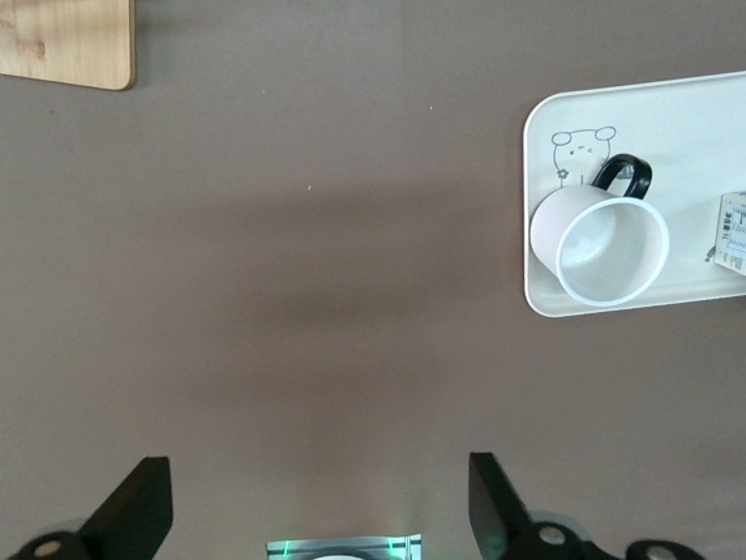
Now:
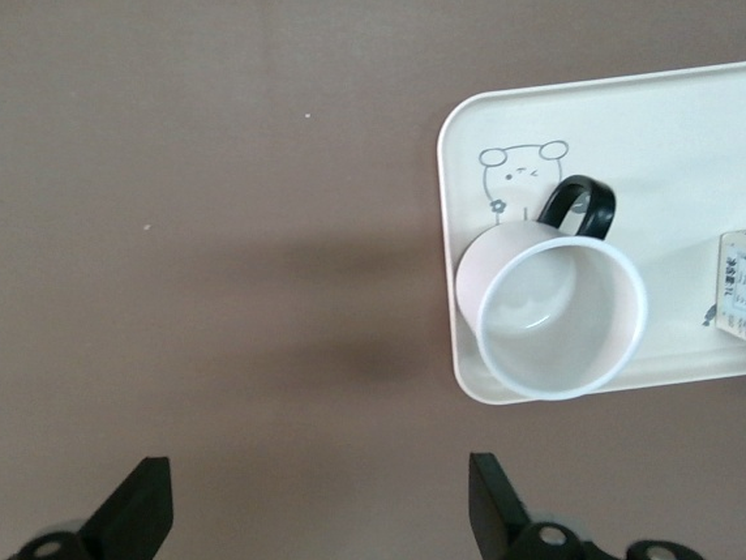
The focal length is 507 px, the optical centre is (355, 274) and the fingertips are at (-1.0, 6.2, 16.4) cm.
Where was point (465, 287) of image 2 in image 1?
[538, 232]
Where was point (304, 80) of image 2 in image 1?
[429, 82]
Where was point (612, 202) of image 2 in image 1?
[649, 173]
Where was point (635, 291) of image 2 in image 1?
[662, 236]
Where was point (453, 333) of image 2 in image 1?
[525, 266]
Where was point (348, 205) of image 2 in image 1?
[456, 173]
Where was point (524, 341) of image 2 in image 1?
[580, 271]
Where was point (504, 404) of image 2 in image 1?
[559, 316]
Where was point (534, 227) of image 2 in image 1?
[590, 190]
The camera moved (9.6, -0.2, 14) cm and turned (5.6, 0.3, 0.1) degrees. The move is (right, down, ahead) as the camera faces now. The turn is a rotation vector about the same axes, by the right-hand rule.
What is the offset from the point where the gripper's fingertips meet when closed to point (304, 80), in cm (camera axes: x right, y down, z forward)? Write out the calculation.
In image 1: (429, 82)
Lens distortion: small
Corrected for the turn = (429, 82) rotated by (-5.6, -0.3, -0.1) degrees = (424, 137)
Disparity in x = 424 − 304 = 120 px
Pixels from centre = 424 − 355 = 69 px
Depth = (focal length × move right − pixels from centre × move ahead) ÷ disparity = (507 × 9.6 − 69 × 14) ÷ 120 = (4867.2 − 966) ÷ 120 = 3901.2 ÷ 120 = 32.5 cm
Right of the camera = (x − centre x) × depth ÷ focal length = (304 − 355) × 32.5 ÷ 507 = -3.3 cm
Down from the camera = (y − centre y) × depth ÷ focal length = (80 − 274) × 32.5 ÷ 507 = -12.4 cm
Offset = (right, down, depth) − fingertips = (-3.3, -12.4, 32.5) − (-1.0, 6.2, 16.4) = (-2.3, -18.6, 16.1) cm
Between the fingers? no
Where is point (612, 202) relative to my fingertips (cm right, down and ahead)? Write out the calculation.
In image 1: (649, 173)
Lens distortion: small, but the point shifts too little to triangulate reliably
Depth ≈ 27.4 cm
Right of the camera = (x − centre x) × depth ÷ focal length = (612 − 355) × 27.4 ÷ 507 = 13.9 cm
Down from the camera = (y − centre y) × depth ÷ focal length = (202 − 274) × 27.4 ÷ 507 = -3.9 cm
Offset = (right, down, depth) − fingertips = (13.9, -3.9, 27.4) − (-1.0, 6.2, 16.4) = (14.9, -10.1, 11.0) cm
Between the fingers? no
